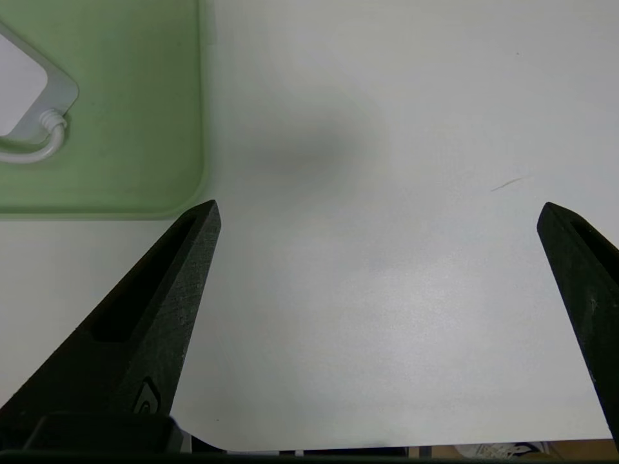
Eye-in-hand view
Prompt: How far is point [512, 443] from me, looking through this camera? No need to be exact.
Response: 293 mm

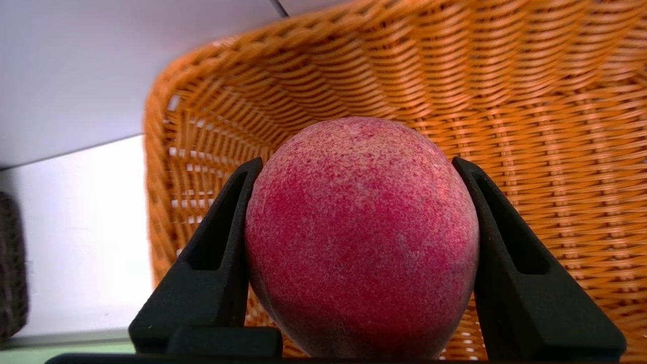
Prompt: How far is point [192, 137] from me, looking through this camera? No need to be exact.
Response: 180 mm

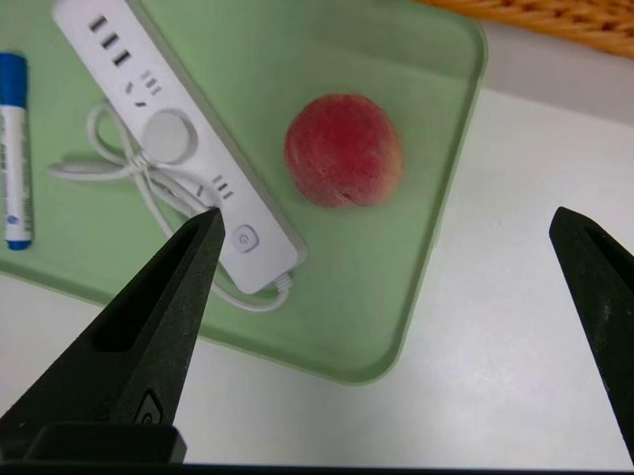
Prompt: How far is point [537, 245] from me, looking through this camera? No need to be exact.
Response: 284 mm

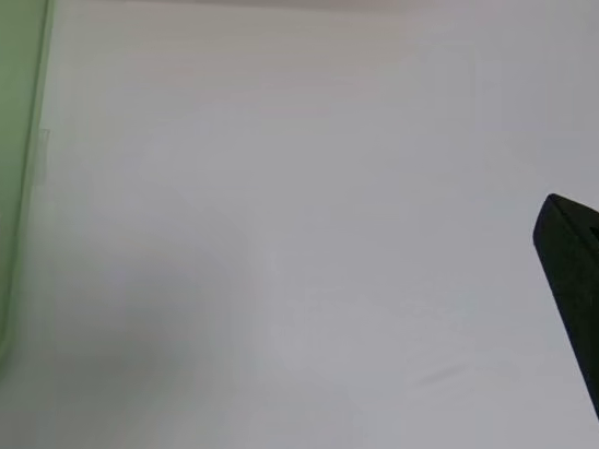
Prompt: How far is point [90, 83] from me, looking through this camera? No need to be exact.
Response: 367 mm

